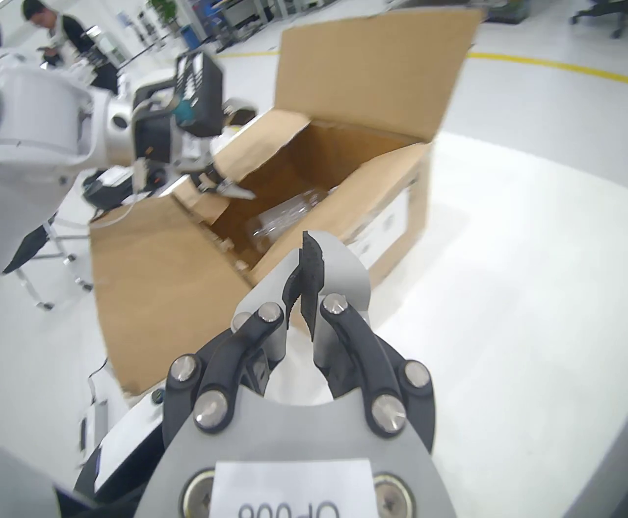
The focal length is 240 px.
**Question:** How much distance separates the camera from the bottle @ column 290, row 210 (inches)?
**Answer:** 17.0 inches

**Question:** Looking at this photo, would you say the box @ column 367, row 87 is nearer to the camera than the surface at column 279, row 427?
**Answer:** No

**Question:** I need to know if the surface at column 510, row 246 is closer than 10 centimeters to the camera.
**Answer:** No

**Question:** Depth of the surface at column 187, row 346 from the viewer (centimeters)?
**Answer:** 18.7 centimeters

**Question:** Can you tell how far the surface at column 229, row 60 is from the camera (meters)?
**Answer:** 3.759 meters

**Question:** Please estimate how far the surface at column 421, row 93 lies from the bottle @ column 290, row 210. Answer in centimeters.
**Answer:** 26.2 centimeters

